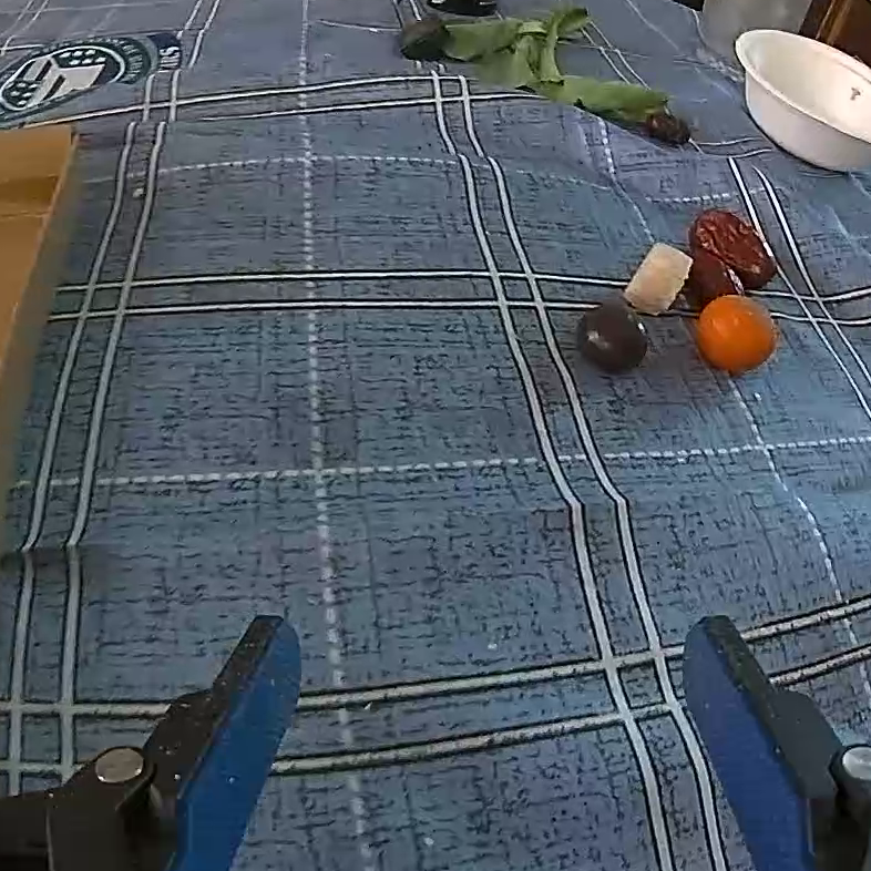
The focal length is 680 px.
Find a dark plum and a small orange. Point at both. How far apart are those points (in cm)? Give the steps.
Dark plum: at (612, 334), depth ≈ 23.8 cm
Small orange: at (734, 330), depth ≈ 24.5 cm
Gap in the image plane ≈ 4.9 cm
Depth gap = 24.5 − 23.8 = 0.7 cm
Straight-line distance = √(gap in the image plane² + depth gap²) = √(4.9² + 0.7²) = 4.9 cm
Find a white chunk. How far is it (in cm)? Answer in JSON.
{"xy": [657, 278], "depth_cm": 25.7}
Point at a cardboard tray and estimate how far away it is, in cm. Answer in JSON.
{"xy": [20, 320], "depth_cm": 16.1}
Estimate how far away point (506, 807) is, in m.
0.147
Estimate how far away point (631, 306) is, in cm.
27.4
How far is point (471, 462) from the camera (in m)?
0.208
